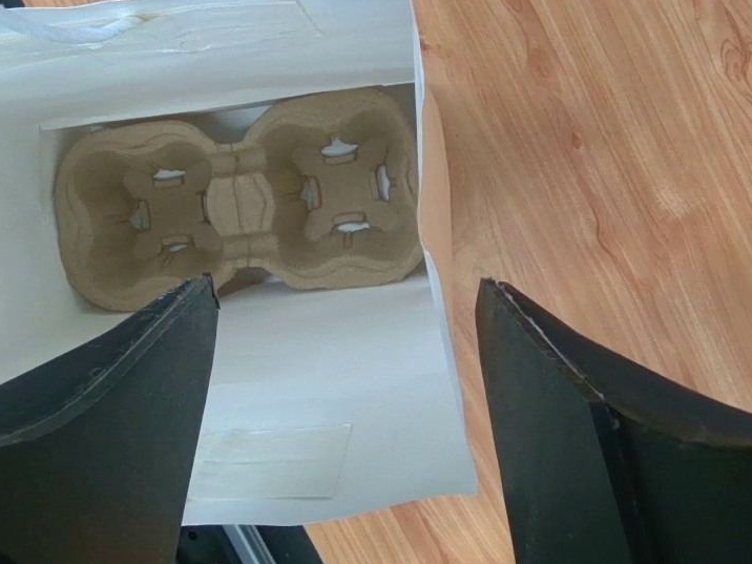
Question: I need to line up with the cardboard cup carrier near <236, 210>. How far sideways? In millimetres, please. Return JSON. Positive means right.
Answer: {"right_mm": -63}

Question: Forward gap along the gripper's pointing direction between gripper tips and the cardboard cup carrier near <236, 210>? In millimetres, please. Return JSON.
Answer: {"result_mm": 167}

